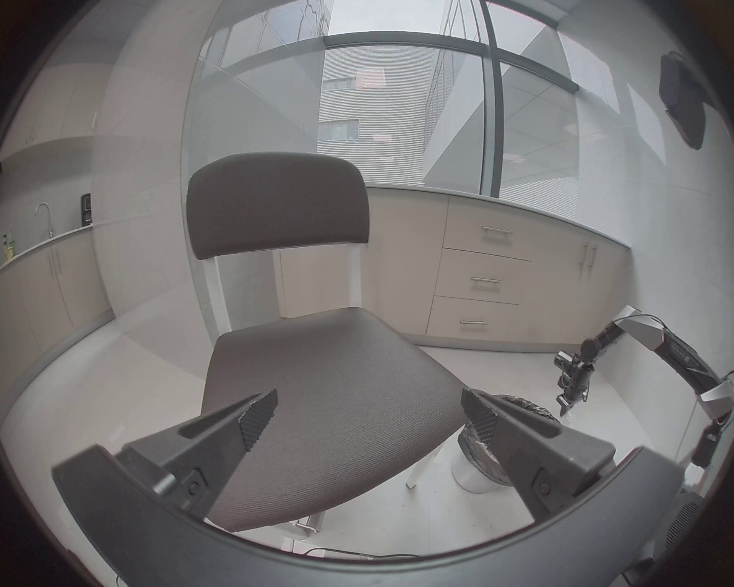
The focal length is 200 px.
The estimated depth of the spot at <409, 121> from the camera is 103.0 centimeters.
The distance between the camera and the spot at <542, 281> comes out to 77.1 centimeters.
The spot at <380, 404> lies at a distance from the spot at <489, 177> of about 139.0 centimeters.
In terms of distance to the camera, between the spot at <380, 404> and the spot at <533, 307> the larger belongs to the spot at <533, 307>.
